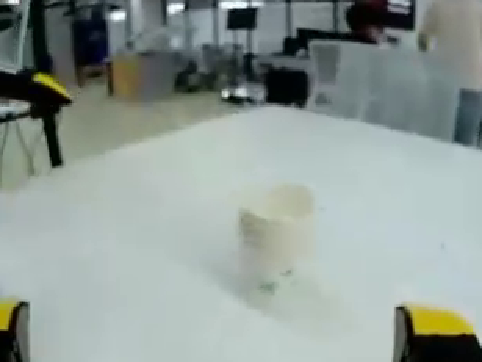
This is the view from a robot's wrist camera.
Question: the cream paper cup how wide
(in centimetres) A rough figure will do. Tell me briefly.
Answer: That'd be about 6 cm.

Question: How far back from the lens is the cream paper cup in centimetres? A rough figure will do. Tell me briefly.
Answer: Around 31 cm.

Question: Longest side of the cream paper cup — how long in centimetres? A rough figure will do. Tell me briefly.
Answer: Approximately 10 cm.

